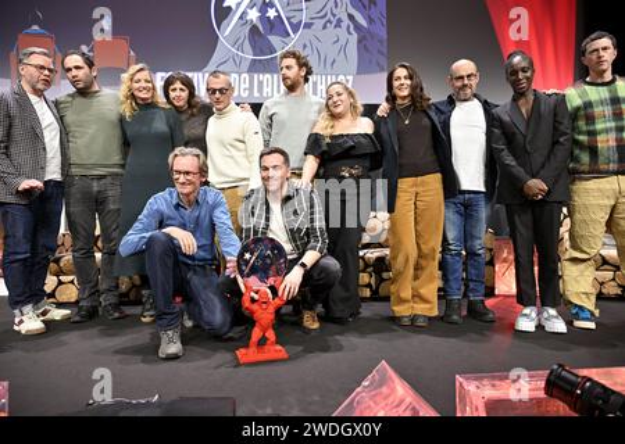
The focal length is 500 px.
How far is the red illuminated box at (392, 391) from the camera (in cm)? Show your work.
Edge pixels: (332, 413), (439, 413)
Real size ≈ 29.9 cm
Size in pixels = 439 − 332 = 107 px
Depth = focal length × real size ÷ size in pixels = 500 × 29.9 ÷ 107 = 139.7 cm
